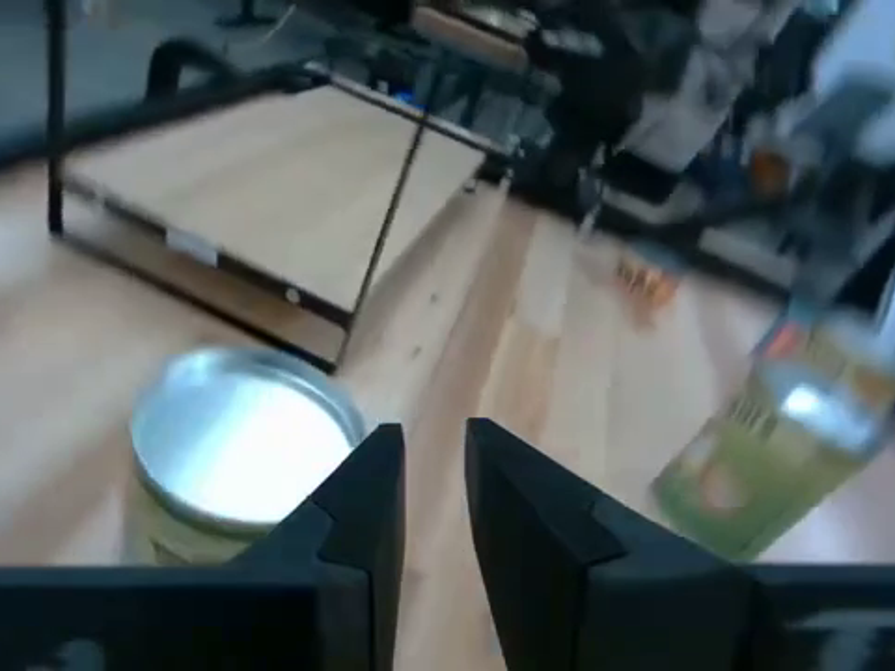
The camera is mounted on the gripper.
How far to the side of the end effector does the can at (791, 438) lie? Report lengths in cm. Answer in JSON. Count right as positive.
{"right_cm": 19.0}
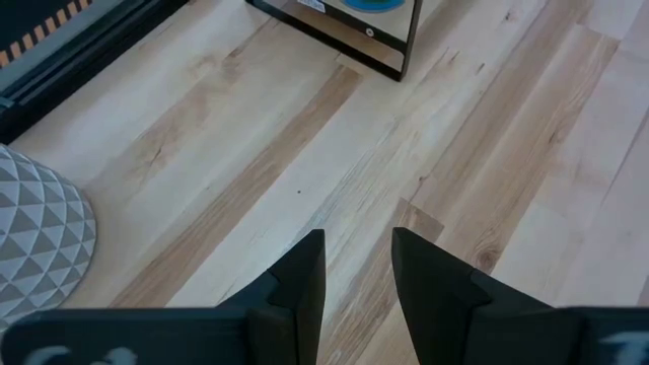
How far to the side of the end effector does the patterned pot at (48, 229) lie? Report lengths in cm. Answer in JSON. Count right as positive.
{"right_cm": -19.5}
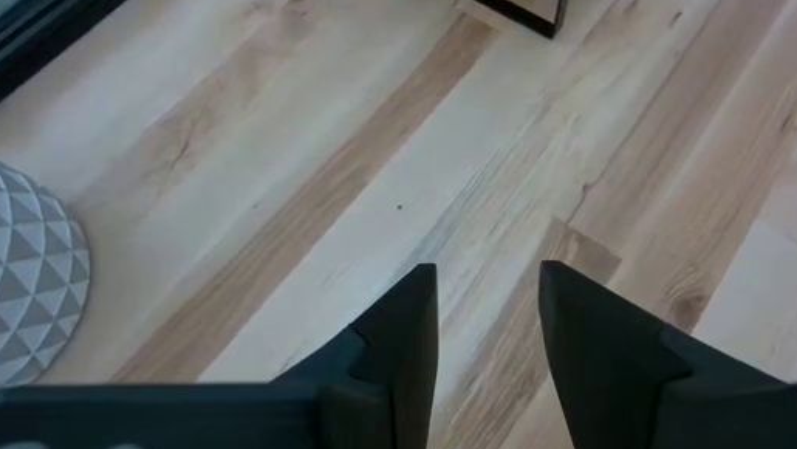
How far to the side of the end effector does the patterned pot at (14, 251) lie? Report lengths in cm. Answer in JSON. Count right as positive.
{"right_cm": -19.5}
